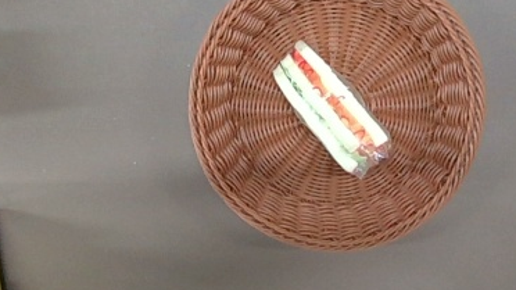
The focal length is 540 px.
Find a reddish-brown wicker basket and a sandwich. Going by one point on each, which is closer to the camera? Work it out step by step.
Reddish-brown wicker basket: pixel (246, 120), depth ≈ 57.9 cm
Sandwich: pixel (330, 110), depth ≈ 49.3 cm
Compare the depths: 49.3 < 57.9
Closer: sandwich
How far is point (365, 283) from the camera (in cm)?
63.7
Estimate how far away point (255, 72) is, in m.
0.566
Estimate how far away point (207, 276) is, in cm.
63.5
